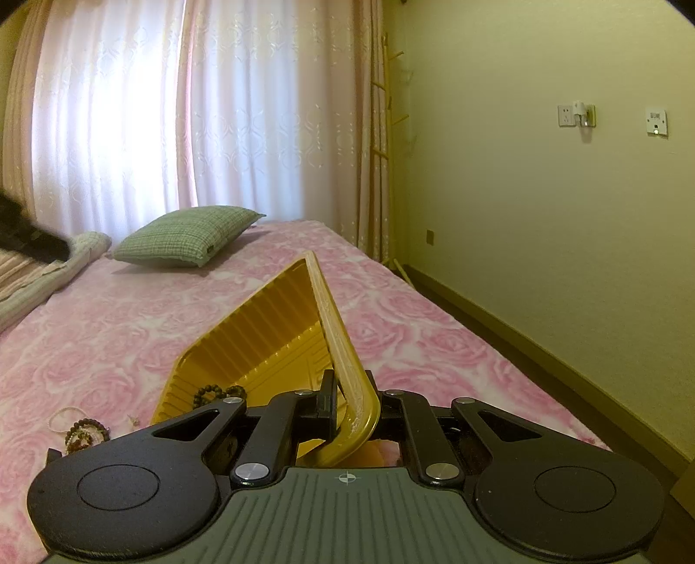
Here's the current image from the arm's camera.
- Next: the spot at pixel (x=606, y=255) or the spot at pixel (x=553, y=393), which is closer to the camera?
- the spot at pixel (x=606, y=255)
- Answer this for the image: the yellow wall located at (x=543, y=217) closer to the camera than the green checked pillow located at (x=186, y=236)? (yes/no)
- no
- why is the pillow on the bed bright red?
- it's not red, the pillow is green with a checked pattern.
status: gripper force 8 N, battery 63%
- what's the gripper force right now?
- the gripper force is 8 N.
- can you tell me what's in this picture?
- a black gripper is in front of a yellow ribbed container on a bed with a pink rose-patterned cover, with a few bracelets, a green pillow, and light curtains behind it.
- The pink rose bedspread located at (x=108, y=347) or the spot at pixel (x=395, y=144), farther from camera?
- the spot at pixel (x=395, y=144)
- Find the depth of the yellow ribbed plastic tray located at (x=278, y=342). I need it in centimeters.
- 34.4 cm
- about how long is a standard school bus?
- a full-size school bus is usually around 35 to 40 feet long, or about 11 to 12 meters.
